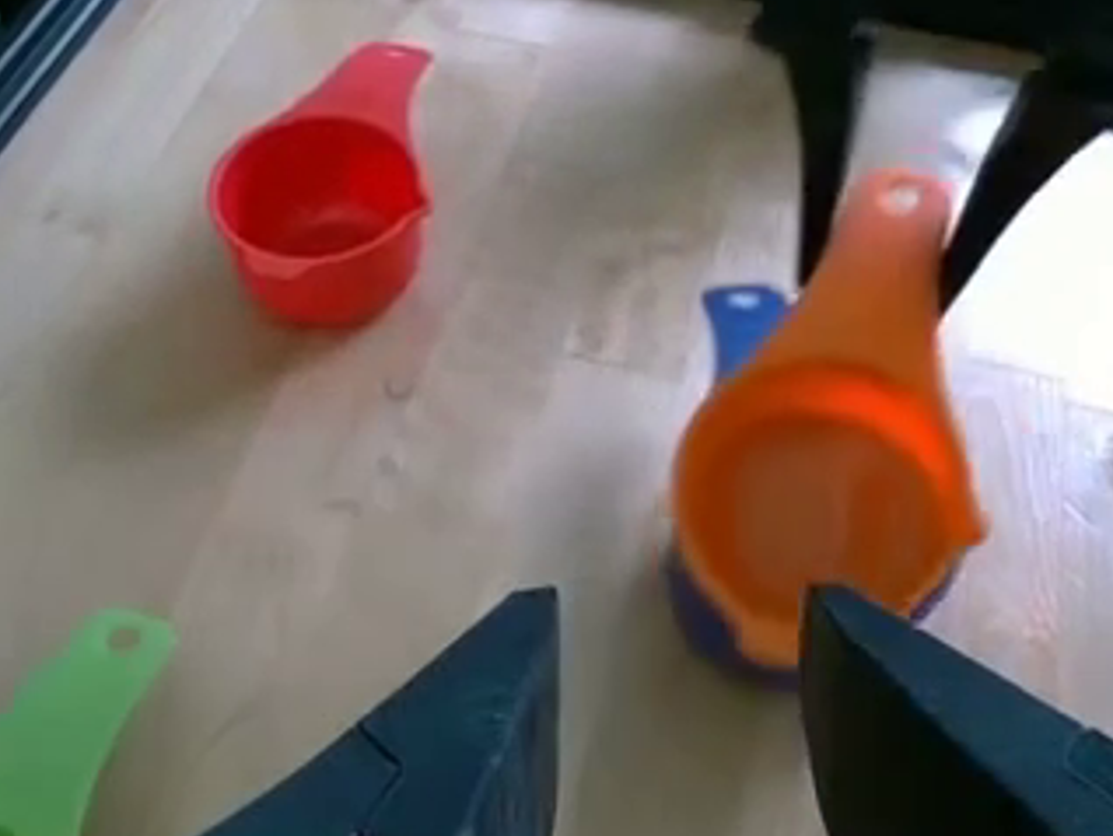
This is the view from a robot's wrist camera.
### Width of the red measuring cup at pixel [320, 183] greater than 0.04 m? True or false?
true

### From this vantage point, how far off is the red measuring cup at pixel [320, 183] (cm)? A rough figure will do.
about 43 cm

